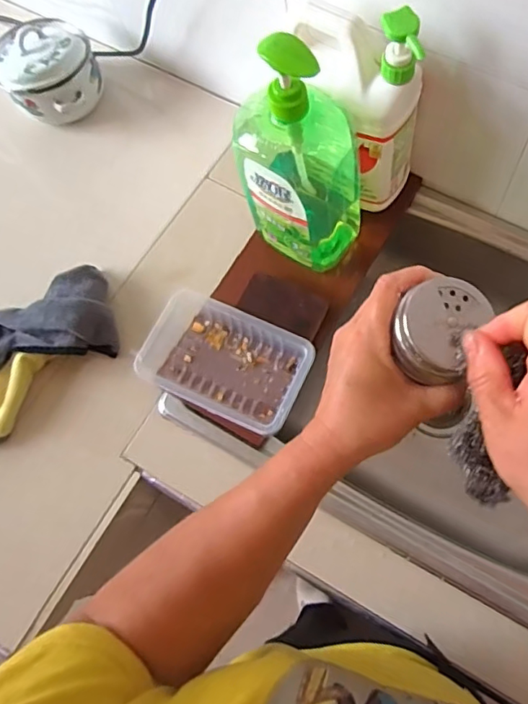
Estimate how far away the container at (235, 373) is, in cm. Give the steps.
Edges: (151, 328), (297, 396)
Actual size ≈ 19.2 cm
Size in the image = √((297 − 151)² + (396 − 328)²) = 161 px
Focal length ≈ 530 px
Distance from the camera = focal length × actual size / size in the image = 530 × 19.2 / 161 = 63.2 cm
